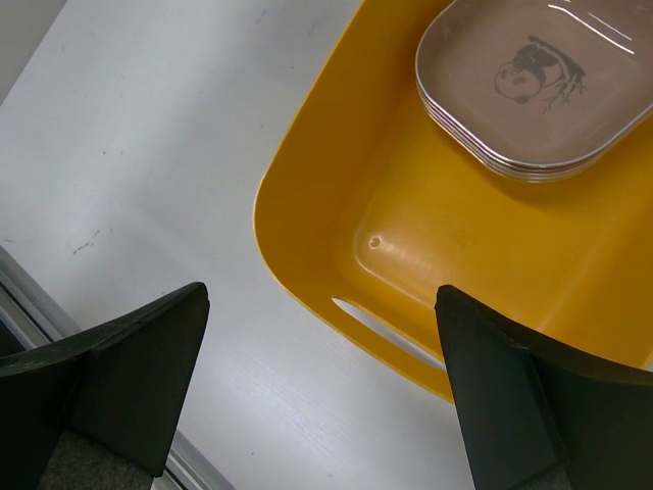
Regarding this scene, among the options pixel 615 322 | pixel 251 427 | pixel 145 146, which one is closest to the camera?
pixel 615 322

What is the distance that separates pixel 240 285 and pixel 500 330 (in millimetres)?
289

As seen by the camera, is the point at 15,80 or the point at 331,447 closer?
the point at 331,447

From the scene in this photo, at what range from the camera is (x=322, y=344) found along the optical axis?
1.057 feet

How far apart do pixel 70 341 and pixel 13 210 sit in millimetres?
506

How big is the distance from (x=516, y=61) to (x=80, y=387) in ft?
1.051

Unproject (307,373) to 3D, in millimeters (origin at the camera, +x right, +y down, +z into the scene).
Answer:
(-22, 105, 321)

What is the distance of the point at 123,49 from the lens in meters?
0.472

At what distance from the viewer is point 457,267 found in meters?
0.299

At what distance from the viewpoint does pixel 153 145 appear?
1.392ft

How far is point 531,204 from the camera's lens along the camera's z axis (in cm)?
29.1

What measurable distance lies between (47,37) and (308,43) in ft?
1.264

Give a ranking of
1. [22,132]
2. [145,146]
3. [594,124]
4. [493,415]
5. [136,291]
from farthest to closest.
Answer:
[22,132] > [145,146] > [136,291] > [594,124] > [493,415]

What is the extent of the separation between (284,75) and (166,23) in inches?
7.22

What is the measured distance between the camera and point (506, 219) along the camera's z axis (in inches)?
11.60

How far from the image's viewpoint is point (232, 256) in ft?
1.198

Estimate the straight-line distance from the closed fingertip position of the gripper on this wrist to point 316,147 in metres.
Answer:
0.136

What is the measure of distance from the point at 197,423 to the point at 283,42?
367 mm

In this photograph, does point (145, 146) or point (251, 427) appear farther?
point (145, 146)

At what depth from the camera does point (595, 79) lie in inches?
10.59

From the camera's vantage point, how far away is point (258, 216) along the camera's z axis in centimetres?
23.1

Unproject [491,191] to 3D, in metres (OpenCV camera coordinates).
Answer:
(0.118, -0.038, 0.302)

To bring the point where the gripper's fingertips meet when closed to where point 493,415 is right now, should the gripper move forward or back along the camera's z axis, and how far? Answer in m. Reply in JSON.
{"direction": "back", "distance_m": 0.054}

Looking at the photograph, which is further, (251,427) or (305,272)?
(251,427)

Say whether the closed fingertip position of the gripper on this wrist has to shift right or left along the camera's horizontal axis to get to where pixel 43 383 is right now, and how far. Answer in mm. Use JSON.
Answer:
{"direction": "left", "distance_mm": 43}

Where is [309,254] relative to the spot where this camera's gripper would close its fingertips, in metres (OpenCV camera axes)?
(-0.012, -0.010, 0.135)

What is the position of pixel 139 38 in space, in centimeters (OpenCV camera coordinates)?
(-23.2, -24.1, 46.8)
